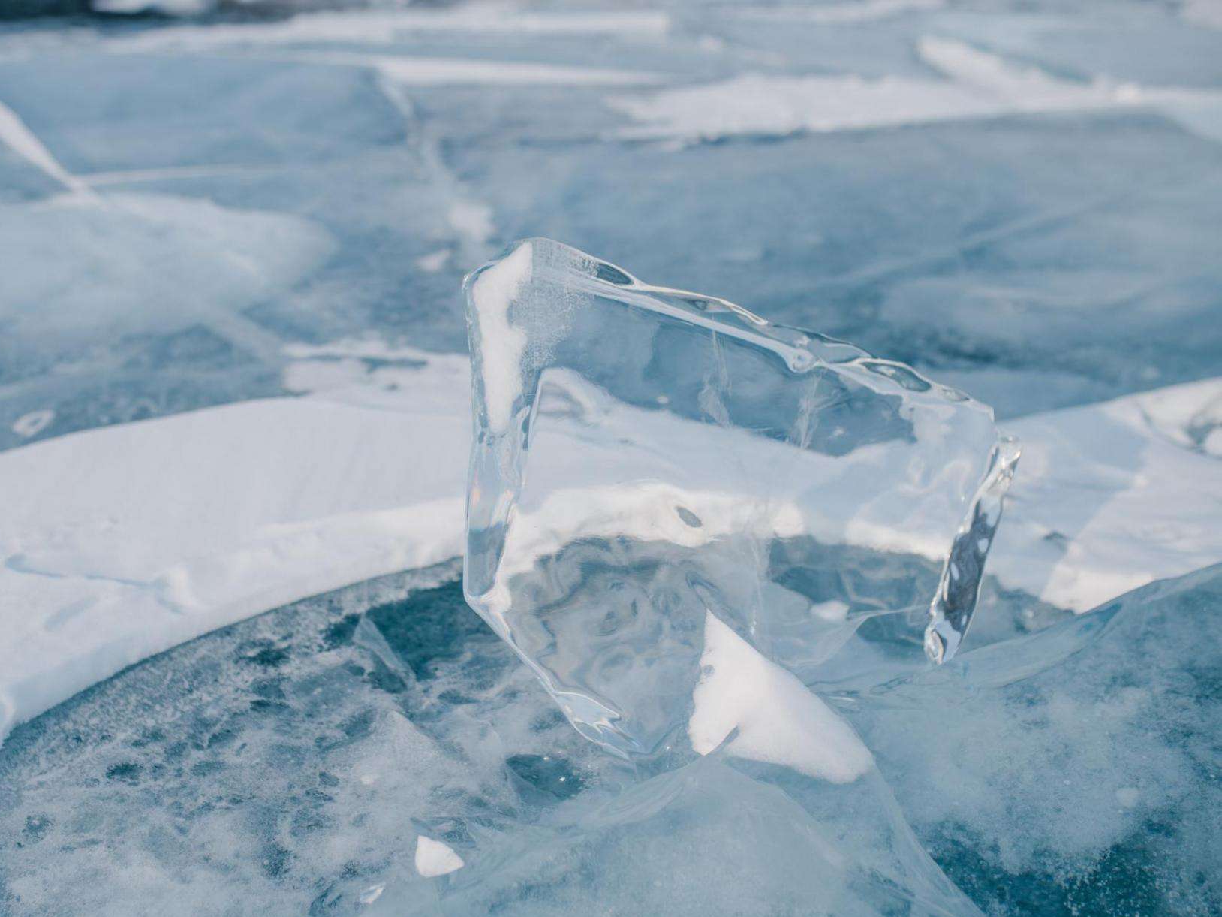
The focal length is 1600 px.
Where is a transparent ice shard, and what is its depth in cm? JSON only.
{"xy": [708, 508], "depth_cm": 94.6}
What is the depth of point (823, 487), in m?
0.979
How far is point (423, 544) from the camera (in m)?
1.131
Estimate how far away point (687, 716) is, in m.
0.934
